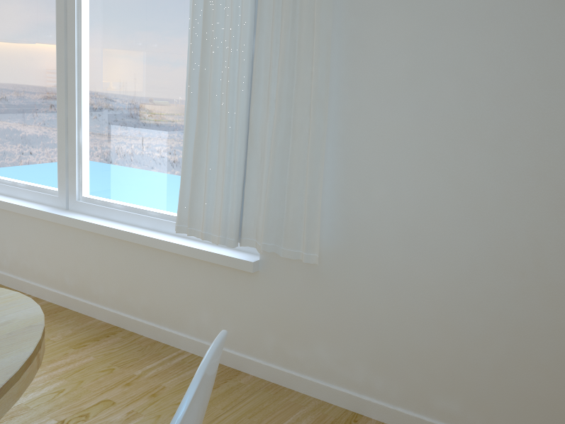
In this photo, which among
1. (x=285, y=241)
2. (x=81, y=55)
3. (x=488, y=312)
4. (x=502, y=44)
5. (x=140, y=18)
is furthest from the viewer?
(x=81, y=55)

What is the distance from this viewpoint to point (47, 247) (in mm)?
3585

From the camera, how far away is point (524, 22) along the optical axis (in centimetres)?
204

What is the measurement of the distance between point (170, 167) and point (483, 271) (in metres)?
1.60

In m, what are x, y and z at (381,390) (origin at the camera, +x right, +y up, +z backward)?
(0.39, -0.71, -2.54)

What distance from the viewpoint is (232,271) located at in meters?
2.87

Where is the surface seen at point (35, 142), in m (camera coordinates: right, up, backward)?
(-1.44, 0.40, -3.66)

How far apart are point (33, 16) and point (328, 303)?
2.35 metres

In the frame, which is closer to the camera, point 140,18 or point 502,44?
point 502,44

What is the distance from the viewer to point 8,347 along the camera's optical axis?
1383 mm

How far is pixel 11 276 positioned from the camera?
380cm

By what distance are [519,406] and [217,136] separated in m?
1.57

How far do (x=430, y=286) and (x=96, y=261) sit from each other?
1.85 meters

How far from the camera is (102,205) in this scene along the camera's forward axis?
3.39 meters

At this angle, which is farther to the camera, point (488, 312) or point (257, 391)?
point (257, 391)

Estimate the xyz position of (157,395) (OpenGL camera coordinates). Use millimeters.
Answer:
(-527, -771, -2657)

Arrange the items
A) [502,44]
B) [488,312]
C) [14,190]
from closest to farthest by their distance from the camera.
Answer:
[502,44]
[488,312]
[14,190]

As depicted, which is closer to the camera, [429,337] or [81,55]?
[429,337]

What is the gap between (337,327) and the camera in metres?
2.61

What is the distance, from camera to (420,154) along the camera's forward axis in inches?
90.6

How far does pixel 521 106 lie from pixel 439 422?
1216mm

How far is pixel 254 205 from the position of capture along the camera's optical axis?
2645 millimetres

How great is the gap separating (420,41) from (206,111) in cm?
96
